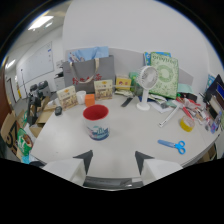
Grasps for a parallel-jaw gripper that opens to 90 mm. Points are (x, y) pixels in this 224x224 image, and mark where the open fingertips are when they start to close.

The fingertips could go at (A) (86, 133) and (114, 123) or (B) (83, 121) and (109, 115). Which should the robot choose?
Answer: B

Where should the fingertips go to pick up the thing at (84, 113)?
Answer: [[83, 121], [110, 116]]

